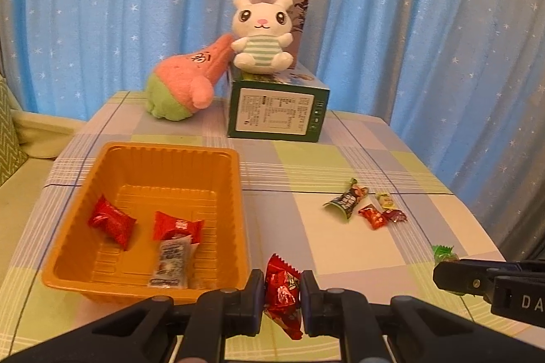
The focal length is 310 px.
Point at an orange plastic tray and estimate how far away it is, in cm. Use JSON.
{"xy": [188, 182], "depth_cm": 47.7}
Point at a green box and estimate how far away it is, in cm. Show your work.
Pixel: (283, 105)
Endpoints: (226, 98), (327, 104)
Apparent size = √((327 - 226)² + (104 - 98)²) = 101 px
Actual size ≈ 21.0 cm
Distance = focal length × actual size / apparent size = 310 × 21.0 / 101 = 64.5 cm
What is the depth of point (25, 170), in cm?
89.0
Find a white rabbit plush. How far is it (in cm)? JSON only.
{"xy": [262, 26], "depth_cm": 55.2}
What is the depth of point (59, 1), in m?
0.759
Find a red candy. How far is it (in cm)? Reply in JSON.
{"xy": [112, 220], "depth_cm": 34.8}
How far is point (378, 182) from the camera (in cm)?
61.0
